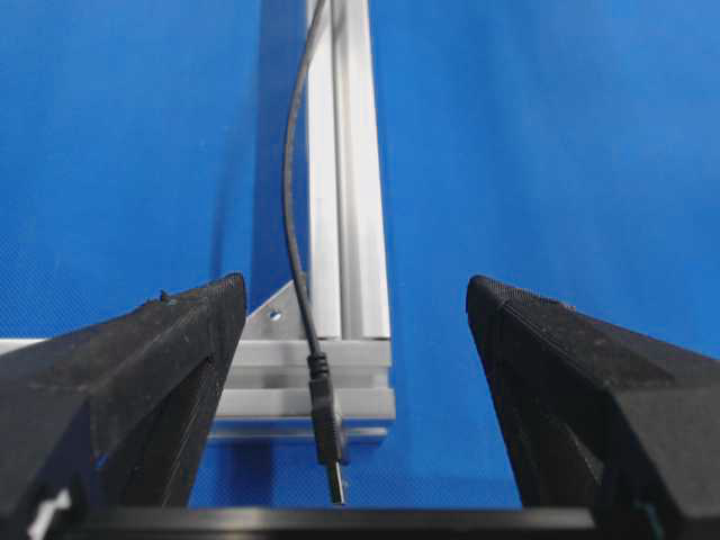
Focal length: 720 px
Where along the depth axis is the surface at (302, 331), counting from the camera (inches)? 10
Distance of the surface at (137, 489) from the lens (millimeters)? 116
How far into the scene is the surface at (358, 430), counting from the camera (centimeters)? 25
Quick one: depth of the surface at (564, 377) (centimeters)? 10
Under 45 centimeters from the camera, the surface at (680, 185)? yes
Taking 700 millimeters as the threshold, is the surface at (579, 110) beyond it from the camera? no
